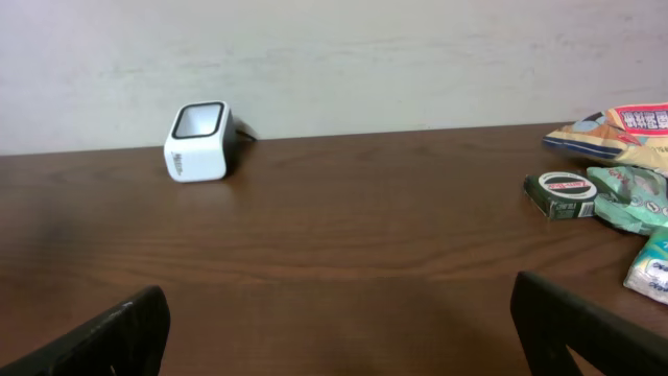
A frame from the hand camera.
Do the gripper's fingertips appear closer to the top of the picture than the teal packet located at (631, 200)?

No

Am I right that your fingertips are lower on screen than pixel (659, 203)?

Yes

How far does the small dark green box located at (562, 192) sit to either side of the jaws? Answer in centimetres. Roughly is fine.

Right: 25 cm

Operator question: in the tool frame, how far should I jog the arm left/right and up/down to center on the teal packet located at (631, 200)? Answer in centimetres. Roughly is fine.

Right: 30 cm; down: 8 cm

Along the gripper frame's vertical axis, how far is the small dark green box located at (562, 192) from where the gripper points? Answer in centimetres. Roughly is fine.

Down: 9 cm

